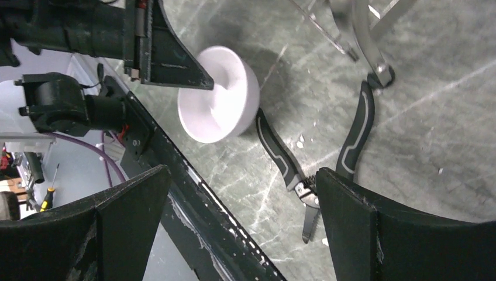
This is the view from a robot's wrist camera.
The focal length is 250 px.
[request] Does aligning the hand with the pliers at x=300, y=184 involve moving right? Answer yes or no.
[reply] Yes.
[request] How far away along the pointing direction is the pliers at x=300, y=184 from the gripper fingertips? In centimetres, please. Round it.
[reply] 6 centimetres along the approach axis.
